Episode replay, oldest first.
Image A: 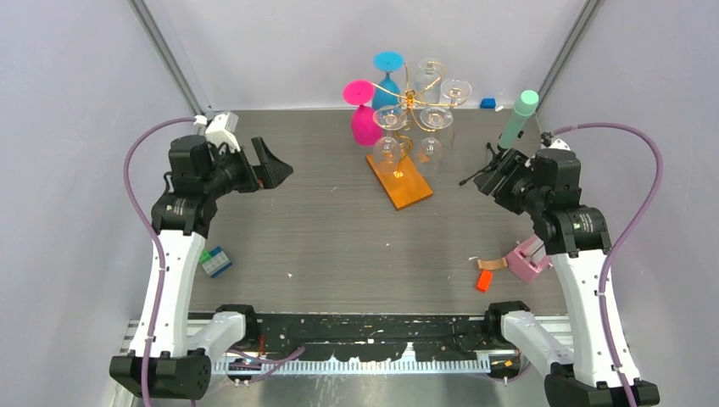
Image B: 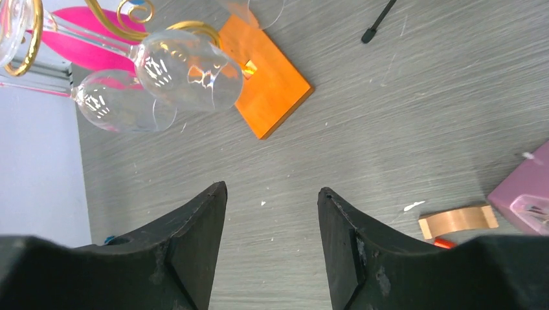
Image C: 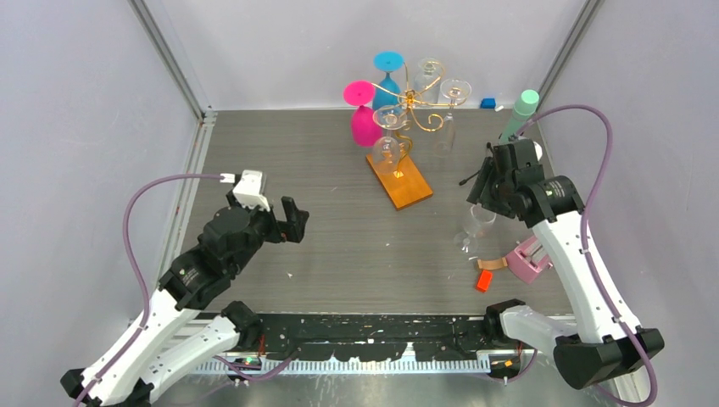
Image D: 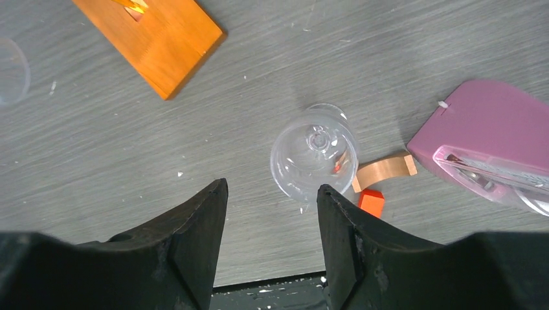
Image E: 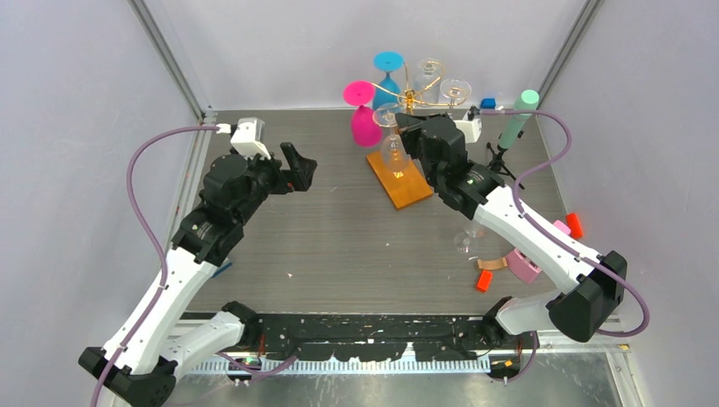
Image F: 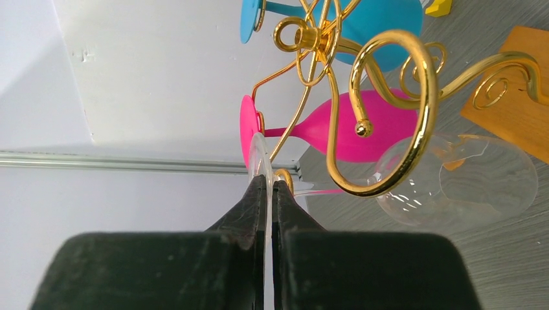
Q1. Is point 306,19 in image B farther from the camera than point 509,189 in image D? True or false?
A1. True.

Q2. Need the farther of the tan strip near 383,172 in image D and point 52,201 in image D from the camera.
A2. point 52,201 in image D

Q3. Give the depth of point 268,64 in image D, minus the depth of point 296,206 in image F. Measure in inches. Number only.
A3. 9.9

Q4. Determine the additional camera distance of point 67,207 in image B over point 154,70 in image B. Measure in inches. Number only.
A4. 22.6

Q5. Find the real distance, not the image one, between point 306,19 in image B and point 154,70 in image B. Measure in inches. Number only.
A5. 11.8

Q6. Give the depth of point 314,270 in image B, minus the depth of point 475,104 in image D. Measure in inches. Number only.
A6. 6.5

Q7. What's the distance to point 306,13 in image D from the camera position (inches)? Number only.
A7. 13.1

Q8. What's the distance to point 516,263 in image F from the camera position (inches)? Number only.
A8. 13.3

